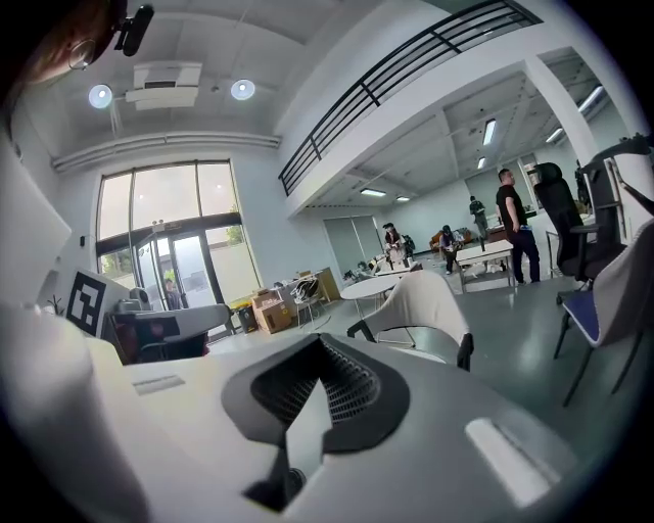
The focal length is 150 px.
Of the spot at pixel (251, 339) and the spot at pixel (252, 322), which lies nearer to the camera?
the spot at pixel (251, 339)
Camera-to-spot at pixel (264, 199) range (feet)? Round it.
12 feet
I'd like the distance from the camera to the spot at pixel (386, 169). Measure in feet. Round it.
11 feet
Find the distance between the spot at pixel (241, 205) and the camera. Measure in feet. Round it.
11 feet
